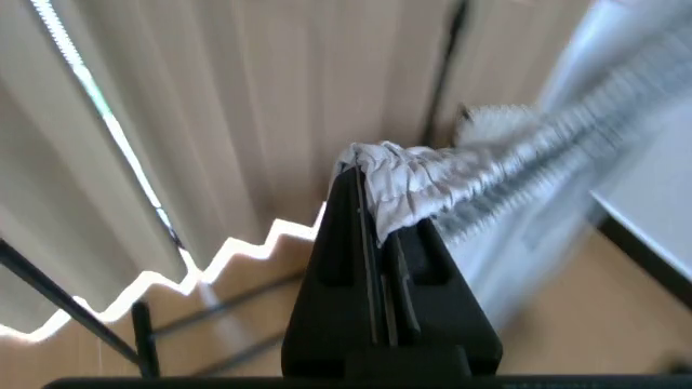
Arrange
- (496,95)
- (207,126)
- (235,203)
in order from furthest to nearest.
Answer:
(496,95), (235,203), (207,126)

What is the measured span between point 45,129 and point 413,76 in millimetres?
827

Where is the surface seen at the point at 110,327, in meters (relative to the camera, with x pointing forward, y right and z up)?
(0.987, -0.655, -0.382)

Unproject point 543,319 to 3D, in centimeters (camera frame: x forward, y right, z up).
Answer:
(108.8, 63.6, -39.5)

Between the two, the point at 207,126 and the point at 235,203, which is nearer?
the point at 207,126

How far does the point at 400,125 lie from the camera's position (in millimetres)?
1050

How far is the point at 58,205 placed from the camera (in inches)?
30.31

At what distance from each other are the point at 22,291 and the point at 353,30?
40.82 inches

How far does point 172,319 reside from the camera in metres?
1.008

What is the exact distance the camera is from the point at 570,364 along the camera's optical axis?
3.298 feet

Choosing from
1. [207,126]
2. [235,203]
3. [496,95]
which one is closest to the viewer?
[207,126]

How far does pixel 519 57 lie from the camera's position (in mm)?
1117

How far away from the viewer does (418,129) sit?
1.096 m

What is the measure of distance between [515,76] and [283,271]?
1.010 m

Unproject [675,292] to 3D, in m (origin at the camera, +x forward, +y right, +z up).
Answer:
(1.163, 1.128, -0.333)

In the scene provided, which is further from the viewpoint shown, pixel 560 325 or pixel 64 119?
pixel 560 325

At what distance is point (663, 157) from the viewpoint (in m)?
1.107

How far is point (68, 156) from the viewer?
721mm

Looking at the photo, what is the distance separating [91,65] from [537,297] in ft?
4.372

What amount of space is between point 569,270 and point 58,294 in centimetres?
143.0

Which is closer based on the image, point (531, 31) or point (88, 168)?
point (88, 168)

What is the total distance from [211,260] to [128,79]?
62.4 cm

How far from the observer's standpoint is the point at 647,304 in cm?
114.7
